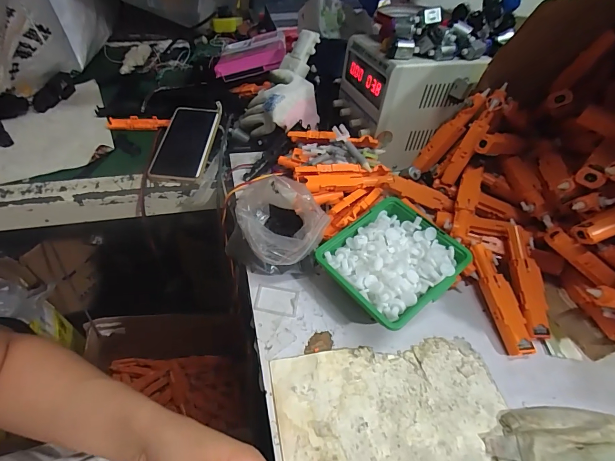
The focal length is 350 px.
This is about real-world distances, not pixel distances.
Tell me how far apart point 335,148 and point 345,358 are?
25.2cm

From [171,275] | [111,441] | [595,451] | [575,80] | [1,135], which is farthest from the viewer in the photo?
[171,275]

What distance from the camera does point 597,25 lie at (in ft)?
1.277

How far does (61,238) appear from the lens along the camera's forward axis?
78.5 centimetres

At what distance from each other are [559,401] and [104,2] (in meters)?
1.021

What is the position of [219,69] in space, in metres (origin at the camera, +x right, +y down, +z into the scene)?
(-0.156, -0.283, 0.599)

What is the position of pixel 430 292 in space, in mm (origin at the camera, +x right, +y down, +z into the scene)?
(116, 59, 342)

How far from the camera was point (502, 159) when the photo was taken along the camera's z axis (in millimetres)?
480

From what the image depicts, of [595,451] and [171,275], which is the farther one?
[171,275]

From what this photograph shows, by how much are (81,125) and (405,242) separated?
0.561 metres

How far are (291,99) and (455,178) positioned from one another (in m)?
0.248

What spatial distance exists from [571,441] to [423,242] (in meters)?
0.199

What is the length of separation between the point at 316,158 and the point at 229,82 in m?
0.285

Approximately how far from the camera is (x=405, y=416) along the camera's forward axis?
317 mm

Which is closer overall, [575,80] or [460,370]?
[460,370]

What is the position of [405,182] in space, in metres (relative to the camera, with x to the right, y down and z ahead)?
(0.127, -0.064, 0.470)

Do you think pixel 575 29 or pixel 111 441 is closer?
pixel 111 441

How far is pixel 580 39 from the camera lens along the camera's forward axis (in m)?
0.402

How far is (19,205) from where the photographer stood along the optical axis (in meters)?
0.431

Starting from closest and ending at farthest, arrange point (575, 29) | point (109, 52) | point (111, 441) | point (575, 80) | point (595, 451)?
point (111, 441), point (595, 451), point (575, 29), point (575, 80), point (109, 52)

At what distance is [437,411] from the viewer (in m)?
0.323

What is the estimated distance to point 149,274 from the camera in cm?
96.3

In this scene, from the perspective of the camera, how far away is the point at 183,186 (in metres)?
0.486
